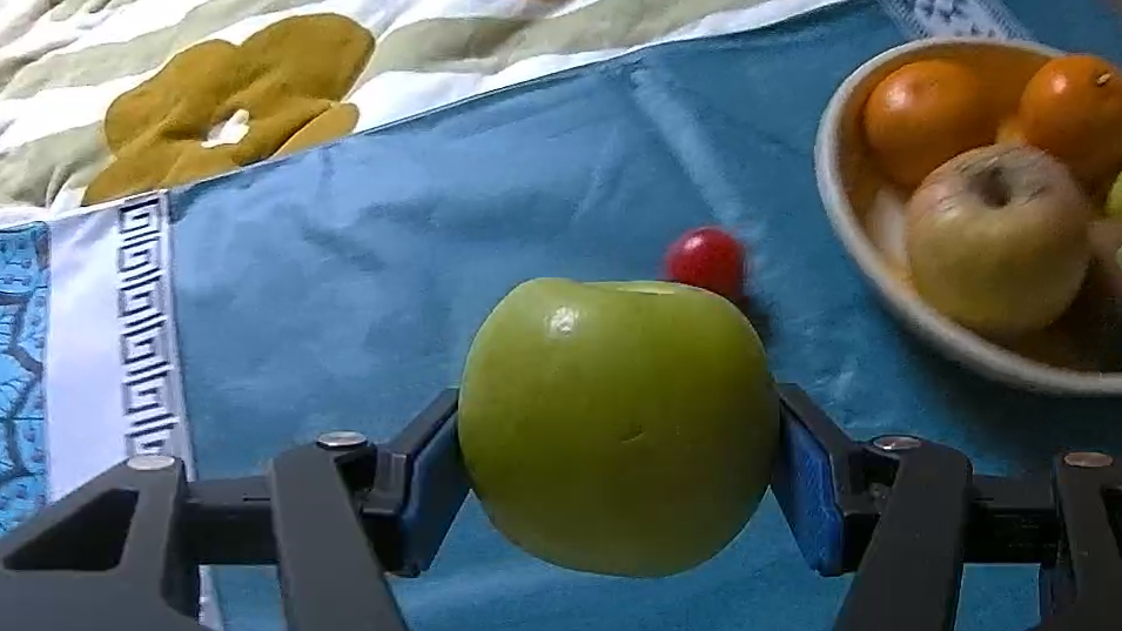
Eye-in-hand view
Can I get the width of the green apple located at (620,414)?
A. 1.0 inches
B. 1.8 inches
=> B.
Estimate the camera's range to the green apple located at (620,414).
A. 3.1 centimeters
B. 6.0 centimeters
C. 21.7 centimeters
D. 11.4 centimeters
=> D.
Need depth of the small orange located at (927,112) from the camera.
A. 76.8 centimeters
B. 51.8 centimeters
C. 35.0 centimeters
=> C.
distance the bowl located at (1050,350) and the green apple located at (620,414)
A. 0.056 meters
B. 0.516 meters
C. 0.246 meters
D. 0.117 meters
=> C.
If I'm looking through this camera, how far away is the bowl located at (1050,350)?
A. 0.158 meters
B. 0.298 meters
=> B.
